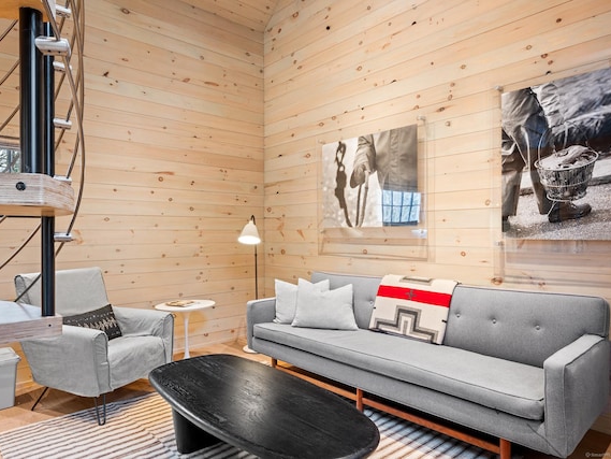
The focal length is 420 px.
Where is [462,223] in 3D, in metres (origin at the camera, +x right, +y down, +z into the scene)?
(1.15, -0.05, 3.11)

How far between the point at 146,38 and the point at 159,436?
3456 mm

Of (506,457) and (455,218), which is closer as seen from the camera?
(506,457)

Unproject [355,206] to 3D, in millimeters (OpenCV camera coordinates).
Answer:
(455, -204, 3817)

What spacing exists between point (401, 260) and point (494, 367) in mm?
1283

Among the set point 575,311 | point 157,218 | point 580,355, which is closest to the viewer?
point 580,355

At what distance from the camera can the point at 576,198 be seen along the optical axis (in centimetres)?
253

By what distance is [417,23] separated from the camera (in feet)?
11.1

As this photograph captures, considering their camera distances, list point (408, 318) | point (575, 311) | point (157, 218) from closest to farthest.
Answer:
point (575, 311)
point (408, 318)
point (157, 218)

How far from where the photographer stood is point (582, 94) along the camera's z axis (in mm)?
2514

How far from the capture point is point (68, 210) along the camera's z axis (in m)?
0.68

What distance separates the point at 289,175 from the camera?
180 inches

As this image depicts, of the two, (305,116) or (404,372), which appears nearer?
(404,372)

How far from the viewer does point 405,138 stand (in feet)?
11.3

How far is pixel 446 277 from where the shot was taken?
3.21 metres

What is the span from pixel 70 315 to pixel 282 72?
3225mm

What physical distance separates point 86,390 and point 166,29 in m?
3.32

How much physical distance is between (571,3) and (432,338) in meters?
2.25

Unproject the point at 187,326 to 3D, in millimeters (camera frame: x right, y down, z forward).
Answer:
(-1111, 908, 3939)

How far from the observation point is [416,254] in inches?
134

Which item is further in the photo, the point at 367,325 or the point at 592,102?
the point at 367,325

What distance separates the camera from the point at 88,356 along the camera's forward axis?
2.60 m

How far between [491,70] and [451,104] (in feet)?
1.13
